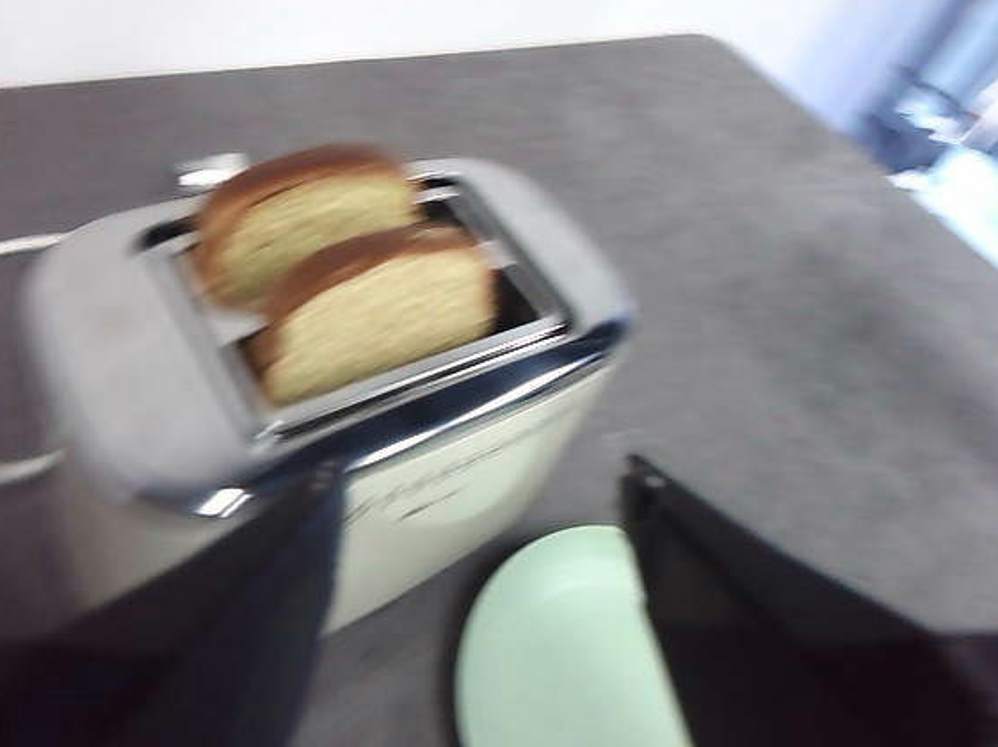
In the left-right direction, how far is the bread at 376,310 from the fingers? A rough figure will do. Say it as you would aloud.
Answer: Forty-three millimetres to the left
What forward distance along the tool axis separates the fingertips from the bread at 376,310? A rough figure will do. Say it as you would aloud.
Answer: One hundred seventy-nine millimetres
